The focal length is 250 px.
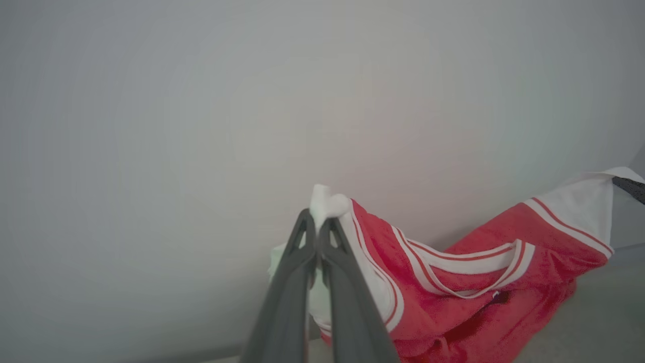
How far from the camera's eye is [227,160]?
24.7 cm

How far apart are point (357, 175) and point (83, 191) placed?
271 mm

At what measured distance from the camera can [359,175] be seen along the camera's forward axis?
0.897 ft

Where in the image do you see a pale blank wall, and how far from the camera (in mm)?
(201,100), 220 mm

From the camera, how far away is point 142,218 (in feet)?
0.835

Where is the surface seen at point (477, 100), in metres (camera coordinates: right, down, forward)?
(0.158, -0.073, 0.250)

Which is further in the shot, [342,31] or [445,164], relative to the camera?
[445,164]

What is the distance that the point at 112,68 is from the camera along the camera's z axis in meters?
0.195

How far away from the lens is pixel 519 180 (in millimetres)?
331

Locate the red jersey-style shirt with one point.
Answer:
(453,303)

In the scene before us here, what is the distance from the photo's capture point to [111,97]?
7.99 inches

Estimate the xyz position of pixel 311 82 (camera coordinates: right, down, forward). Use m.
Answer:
(-0.010, -0.083, 0.232)

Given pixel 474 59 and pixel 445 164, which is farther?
pixel 445 164

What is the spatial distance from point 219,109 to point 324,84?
0.099 metres

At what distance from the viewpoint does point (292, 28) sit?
0.215 m

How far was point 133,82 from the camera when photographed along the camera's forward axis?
20.3 centimetres

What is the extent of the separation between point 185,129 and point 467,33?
0.940 ft

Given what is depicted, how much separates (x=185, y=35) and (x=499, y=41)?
0.288 metres
